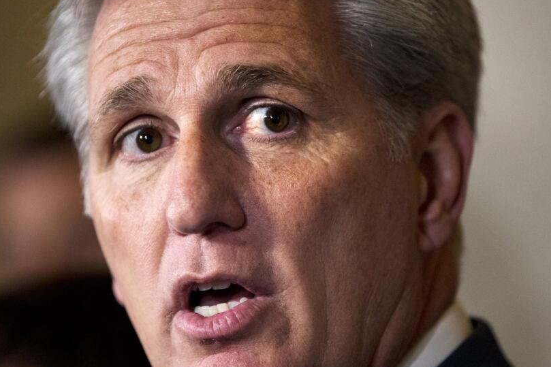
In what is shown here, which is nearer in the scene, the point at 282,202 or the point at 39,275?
the point at 282,202

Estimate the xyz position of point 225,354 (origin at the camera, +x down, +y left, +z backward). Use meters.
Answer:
(0.28, 0.08, -1.59)

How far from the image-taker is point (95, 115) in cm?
183

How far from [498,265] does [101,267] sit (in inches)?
53.0

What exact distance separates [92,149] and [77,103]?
7.3 inches

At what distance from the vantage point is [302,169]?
5.34ft

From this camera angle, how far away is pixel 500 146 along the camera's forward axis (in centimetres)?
304

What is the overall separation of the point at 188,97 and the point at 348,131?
0.28 metres

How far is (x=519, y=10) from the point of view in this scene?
296cm

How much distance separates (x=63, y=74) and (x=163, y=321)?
2.17 ft

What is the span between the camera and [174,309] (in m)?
1.67

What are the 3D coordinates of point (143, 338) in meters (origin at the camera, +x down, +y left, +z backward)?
(0.29, 0.24, -1.79)

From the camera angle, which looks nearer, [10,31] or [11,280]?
[11,280]

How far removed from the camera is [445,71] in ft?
6.06

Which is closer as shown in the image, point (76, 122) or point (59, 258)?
point (76, 122)

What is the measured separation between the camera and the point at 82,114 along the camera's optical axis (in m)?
2.02

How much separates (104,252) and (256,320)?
44 cm

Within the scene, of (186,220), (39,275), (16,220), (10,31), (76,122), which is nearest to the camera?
(186,220)

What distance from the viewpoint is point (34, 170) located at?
146 inches

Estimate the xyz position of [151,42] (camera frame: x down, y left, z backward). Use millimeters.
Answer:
(-250, 220, -1709)

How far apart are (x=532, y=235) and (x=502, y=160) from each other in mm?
250

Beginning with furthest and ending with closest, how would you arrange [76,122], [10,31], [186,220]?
[10,31]
[76,122]
[186,220]

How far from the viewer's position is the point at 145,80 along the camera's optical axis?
170cm
